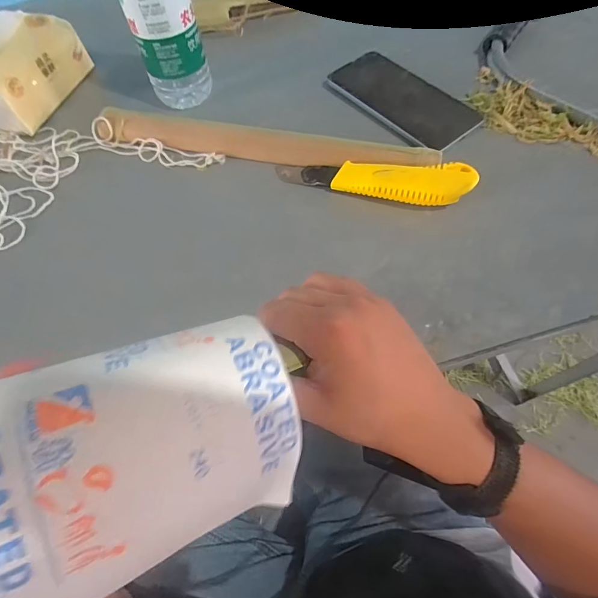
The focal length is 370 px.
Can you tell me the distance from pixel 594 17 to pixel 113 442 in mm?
636

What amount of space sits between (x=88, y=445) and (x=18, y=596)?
1.88 inches

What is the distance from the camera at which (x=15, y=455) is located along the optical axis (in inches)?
4.72

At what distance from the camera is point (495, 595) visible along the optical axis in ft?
1.11

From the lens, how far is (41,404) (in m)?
0.13

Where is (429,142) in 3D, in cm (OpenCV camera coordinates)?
(12.5, -14.9, 35.5)

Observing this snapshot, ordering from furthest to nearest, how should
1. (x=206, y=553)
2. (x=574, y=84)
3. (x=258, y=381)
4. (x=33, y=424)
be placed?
(x=574, y=84) → (x=206, y=553) → (x=258, y=381) → (x=33, y=424)

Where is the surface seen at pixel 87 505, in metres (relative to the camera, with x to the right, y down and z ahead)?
(-0.071, 0.069, 0.125)

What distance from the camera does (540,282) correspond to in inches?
11.18

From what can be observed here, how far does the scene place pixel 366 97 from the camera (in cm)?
39.0

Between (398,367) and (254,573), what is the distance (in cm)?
33.4

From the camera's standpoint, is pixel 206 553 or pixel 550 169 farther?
pixel 206 553

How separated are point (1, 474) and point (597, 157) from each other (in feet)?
1.55

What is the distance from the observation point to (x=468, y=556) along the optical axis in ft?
1.21

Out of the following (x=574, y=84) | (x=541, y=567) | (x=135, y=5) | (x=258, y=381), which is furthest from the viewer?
(x=574, y=84)

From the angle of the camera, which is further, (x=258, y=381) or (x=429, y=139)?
(x=429, y=139)

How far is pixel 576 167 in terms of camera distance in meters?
0.34

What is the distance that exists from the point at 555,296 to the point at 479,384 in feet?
2.95

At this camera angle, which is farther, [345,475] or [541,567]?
[345,475]

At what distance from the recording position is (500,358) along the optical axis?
3.620ft

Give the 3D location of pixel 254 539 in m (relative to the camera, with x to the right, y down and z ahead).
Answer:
(-0.051, 0.276, 0.427)

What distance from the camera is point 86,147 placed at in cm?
38.4

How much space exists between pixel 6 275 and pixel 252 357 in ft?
1.57
